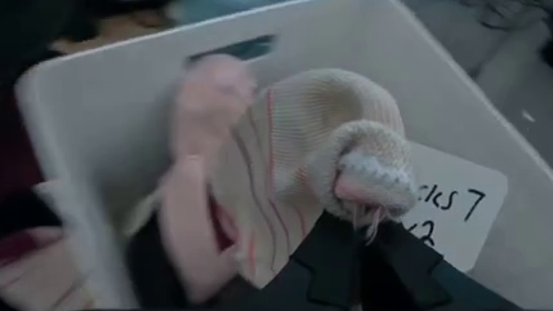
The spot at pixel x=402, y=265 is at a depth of 7cm.
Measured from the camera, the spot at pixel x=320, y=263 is 7cm away.
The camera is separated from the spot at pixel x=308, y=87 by 12cm.
